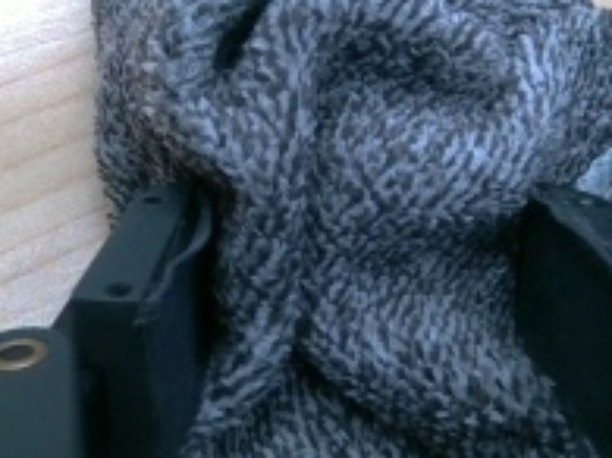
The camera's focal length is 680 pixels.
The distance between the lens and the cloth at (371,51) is 9 centimeters.
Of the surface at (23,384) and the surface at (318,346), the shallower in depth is the surface at (23,384).
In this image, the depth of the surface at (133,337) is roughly 7 centimeters.
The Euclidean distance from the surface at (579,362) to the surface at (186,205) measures 5 centimeters.
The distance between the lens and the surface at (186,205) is 9 centimeters.
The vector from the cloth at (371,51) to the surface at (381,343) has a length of 4 centimeters.
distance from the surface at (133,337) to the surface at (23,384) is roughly 1 centimeter
